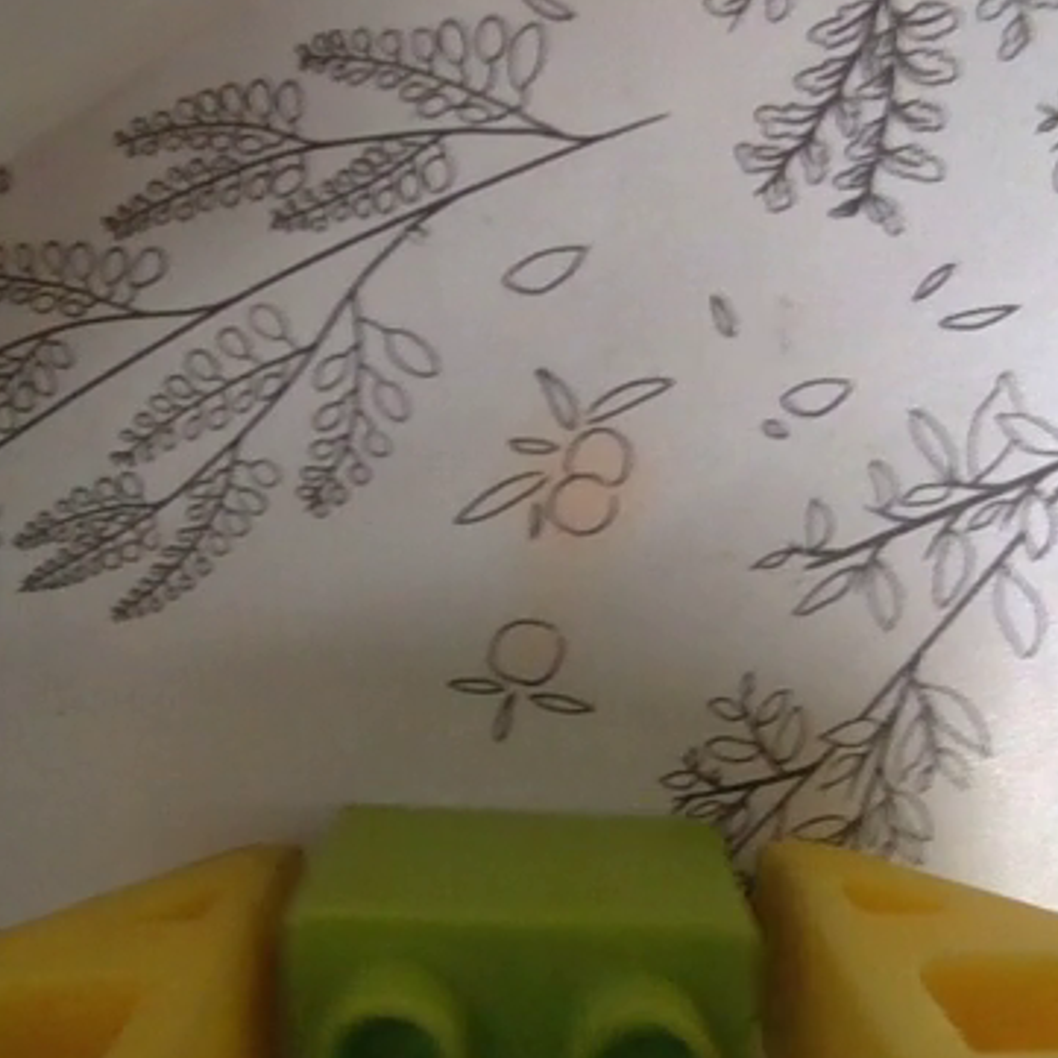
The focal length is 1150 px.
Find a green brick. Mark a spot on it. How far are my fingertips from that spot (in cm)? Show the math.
Where the fingertips would meet: at (530, 894), depth ≈ 9.4 cm
Green brick: at (520, 994), depth ≈ 7.2 cm
Forward = object depth − fingertip depth = 7.2 − 9.4 = -2.2 cm
Right of the fingertips ≈ -0.1 cm
Down from the fingertips ≈ -0.1 cm
Distance = √(forward² + right² + down²) = √((-2.2)² + (-0.1)² + (-0.1)²) = 2.2 cm
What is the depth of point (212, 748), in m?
0.094
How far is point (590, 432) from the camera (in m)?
0.091
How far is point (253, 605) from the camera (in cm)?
9.3
